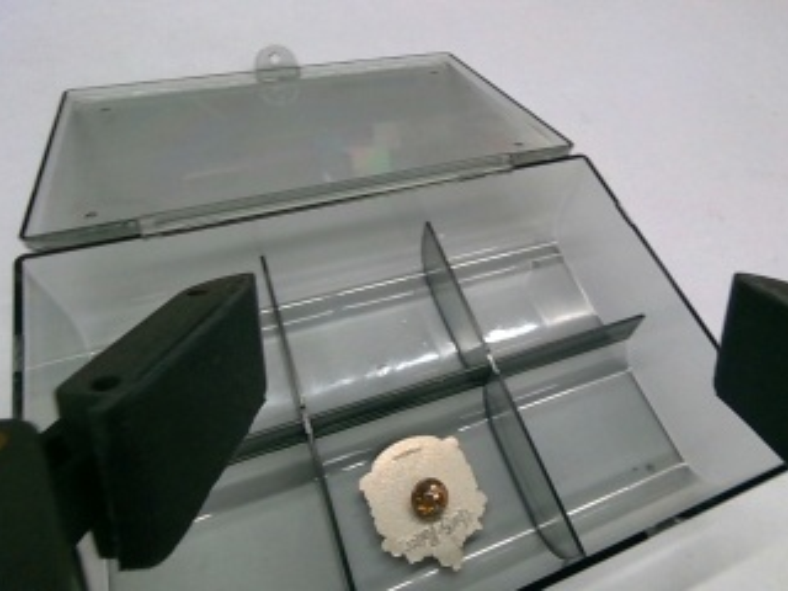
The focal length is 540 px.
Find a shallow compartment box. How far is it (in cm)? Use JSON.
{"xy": [587, 410], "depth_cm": 19.0}
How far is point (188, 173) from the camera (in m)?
0.215
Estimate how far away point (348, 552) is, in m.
0.154
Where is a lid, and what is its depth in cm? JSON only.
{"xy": [193, 153], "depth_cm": 22.2}
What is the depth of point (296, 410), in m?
0.174
